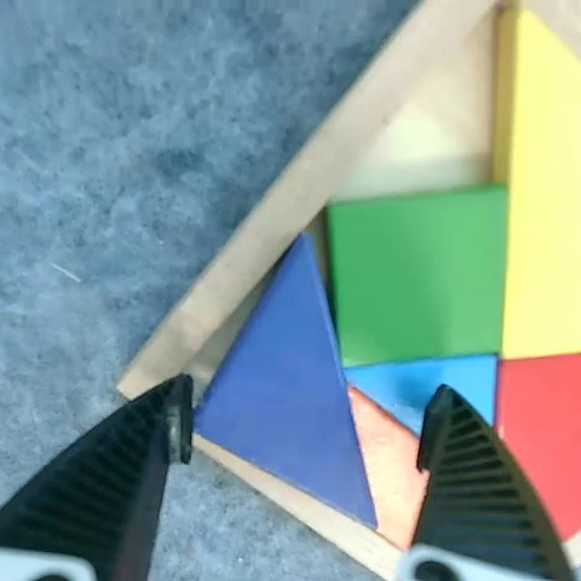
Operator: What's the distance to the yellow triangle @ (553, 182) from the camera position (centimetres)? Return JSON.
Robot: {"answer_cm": 10.7}
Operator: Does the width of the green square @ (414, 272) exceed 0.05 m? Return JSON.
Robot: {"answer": false}
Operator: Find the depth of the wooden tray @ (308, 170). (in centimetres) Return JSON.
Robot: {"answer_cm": 10.9}
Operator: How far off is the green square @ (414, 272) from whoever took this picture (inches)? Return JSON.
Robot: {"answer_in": 4.5}
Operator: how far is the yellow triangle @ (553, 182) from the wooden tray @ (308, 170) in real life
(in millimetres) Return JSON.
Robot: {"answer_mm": 48}
